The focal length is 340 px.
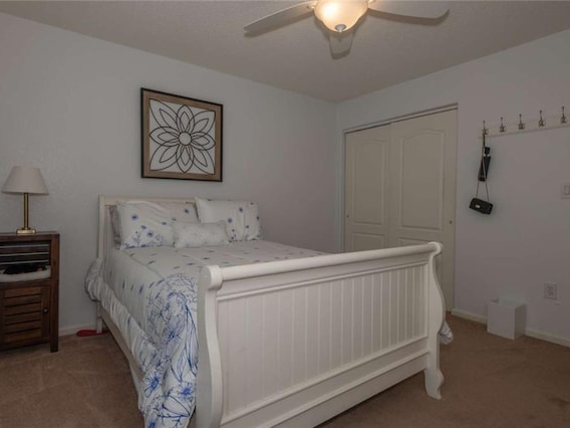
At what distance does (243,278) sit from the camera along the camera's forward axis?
44.7 inches

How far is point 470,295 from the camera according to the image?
3100 millimetres

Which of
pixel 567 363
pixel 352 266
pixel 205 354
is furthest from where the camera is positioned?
pixel 567 363

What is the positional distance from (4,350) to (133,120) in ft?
6.16

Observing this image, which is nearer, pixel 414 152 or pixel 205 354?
pixel 205 354

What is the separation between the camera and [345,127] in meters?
4.27

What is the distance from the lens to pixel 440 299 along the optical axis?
1.83m

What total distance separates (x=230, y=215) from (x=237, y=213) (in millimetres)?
74

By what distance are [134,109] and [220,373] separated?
8.24 feet

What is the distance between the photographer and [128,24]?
8.08 ft

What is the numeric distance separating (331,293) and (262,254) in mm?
844

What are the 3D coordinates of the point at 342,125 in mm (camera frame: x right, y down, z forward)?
(729, -1123, 4309)

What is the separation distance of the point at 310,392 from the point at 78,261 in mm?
2191

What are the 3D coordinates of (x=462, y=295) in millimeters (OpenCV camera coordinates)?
(1639, 757, 3162)

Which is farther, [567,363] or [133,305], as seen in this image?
[567,363]

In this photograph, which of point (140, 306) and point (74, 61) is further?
point (74, 61)

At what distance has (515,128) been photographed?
9.11 feet

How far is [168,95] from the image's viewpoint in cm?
300

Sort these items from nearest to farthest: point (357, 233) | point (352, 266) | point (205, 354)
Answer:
point (205, 354) → point (352, 266) → point (357, 233)

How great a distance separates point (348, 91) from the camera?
390 centimetres

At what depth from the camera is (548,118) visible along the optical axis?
260cm

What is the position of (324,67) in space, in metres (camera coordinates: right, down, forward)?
(0.37, -1.38, 3.22)

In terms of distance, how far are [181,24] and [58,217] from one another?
170cm
